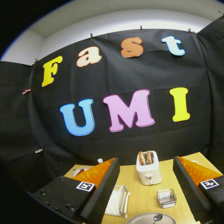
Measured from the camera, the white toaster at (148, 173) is 0.436 meters away.
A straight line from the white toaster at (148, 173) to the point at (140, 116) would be 0.474 meters long.
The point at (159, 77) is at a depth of 0.763 meters.
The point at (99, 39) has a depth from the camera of 0.850 meters.
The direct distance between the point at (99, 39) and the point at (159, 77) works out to 0.753 meters.
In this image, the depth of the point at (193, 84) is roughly 0.710 meters.
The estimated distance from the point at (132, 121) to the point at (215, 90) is 0.817 meters.
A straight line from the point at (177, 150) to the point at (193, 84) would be 0.695 meters long.
